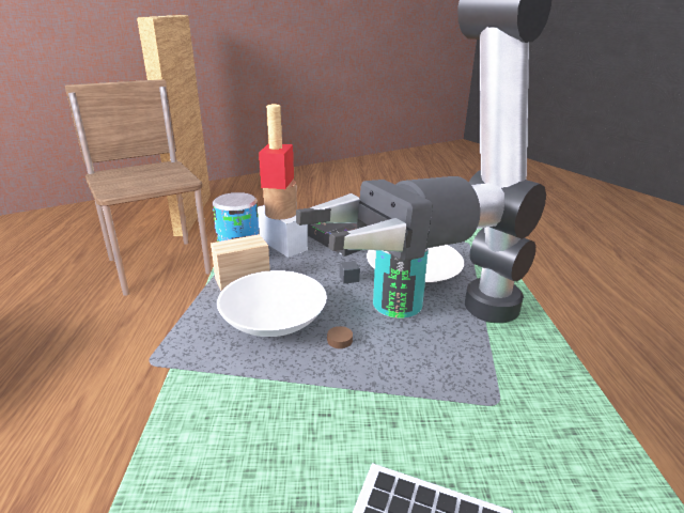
[request] Give an estimate of the distance between the cap at (340, 337) and the block at (350, 271). Give it in centimetres. No need to be exact.
[reply] 16 centimetres
[request] Give the depth of the block at (350, 271) relative to the camera. Give it in centimetres. No need to be exact.
[reply] 76 centimetres
[request] How much distance separates the camera from the cap at (340, 337) (centimetres)? No need to be exact.
[reply] 63 centimetres
[request] Which one is less deep in the scene, the cylinder at (275, 126) or the point at (441, 461)?
[reply] the point at (441, 461)
[request] The point at (232, 470) is how far from the camera (centimetres)? No need to be exact.
[reply] 46 centimetres
[request] distance from camera to the point at (233, 314) (centimetres)? No need to be exact.
[reply] 67 centimetres
[request] Relative to the camera, is the point at (233, 252) farther off than the point at (10, 413)? Reply YES or NO.
[reply] NO
[request] Depth reading at the point at (238, 296) (centimetres)? No need to be exact.
[reply] 70 centimetres
